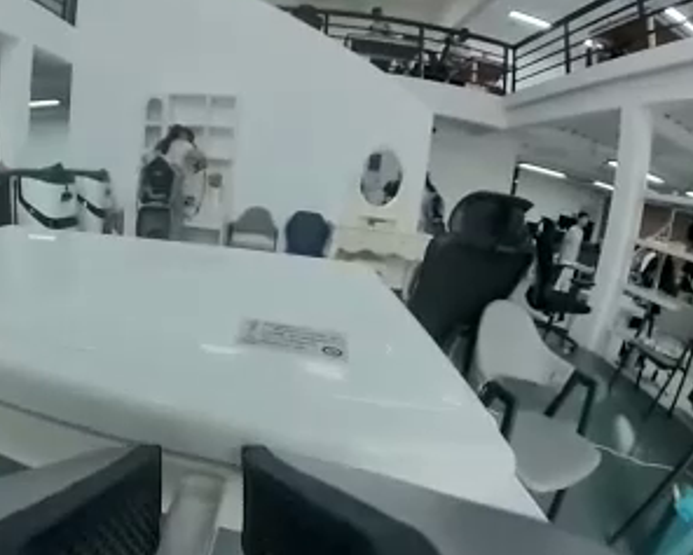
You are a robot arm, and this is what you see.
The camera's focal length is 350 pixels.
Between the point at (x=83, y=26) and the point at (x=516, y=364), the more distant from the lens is the point at (x=83, y=26).
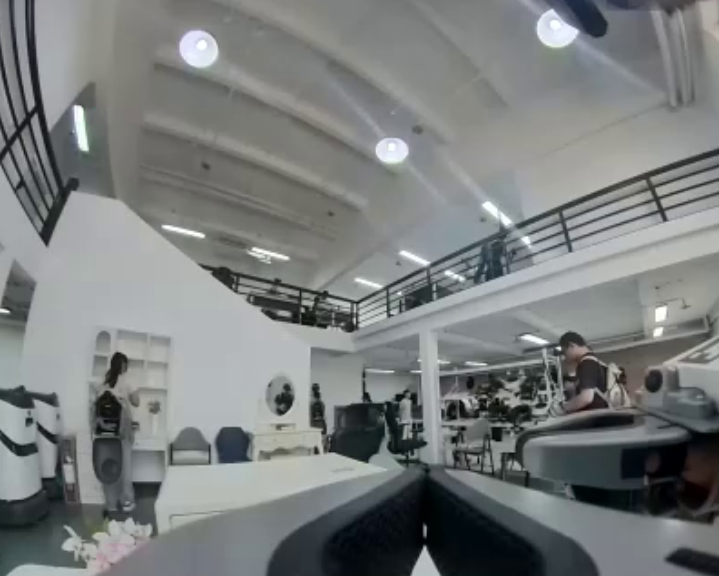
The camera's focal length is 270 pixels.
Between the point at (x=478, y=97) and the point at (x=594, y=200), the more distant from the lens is the point at (x=478, y=97).
